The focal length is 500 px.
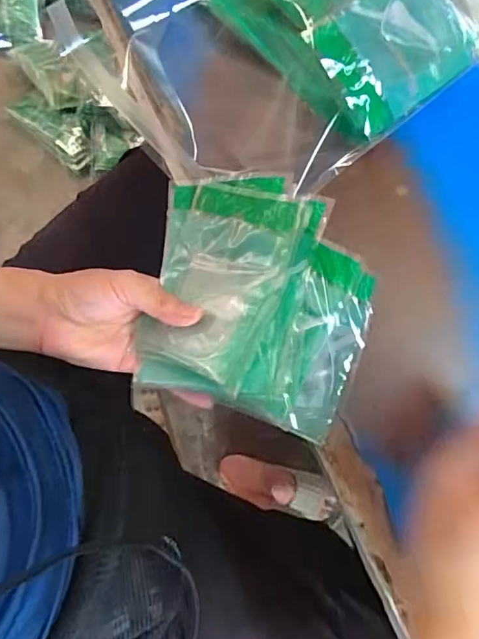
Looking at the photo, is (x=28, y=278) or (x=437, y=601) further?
(x=28, y=278)

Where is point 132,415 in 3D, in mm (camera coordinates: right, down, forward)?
(-111, 92, 549)

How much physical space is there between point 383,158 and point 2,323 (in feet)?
1.091

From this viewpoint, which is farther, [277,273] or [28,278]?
[28,278]

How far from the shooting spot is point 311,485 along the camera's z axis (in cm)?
104.6

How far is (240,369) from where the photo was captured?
0.348 metres

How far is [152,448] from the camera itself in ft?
1.820

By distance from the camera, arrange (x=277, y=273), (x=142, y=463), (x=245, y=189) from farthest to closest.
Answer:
(x=142, y=463), (x=245, y=189), (x=277, y=273)

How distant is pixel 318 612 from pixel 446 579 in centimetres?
33.5

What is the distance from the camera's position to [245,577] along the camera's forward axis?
0.561 meters

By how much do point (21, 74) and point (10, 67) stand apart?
0.133ft

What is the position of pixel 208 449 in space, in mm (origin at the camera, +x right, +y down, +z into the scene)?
(-63, 254, 1107)

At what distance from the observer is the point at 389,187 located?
16.46 inches

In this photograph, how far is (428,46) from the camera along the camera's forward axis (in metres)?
0.406

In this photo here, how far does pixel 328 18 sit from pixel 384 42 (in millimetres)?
54

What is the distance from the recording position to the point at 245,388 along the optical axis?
0.351 meters

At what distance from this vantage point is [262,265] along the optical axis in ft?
1.166

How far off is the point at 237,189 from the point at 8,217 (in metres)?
1.001

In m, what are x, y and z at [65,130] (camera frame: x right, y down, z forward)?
(-0.431, -0.476, 1.183)

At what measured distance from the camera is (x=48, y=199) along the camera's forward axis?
1187 millimetres

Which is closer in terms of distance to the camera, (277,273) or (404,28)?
(277,273)

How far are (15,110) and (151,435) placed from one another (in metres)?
1.061

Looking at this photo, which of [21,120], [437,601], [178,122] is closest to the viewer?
[437,601]
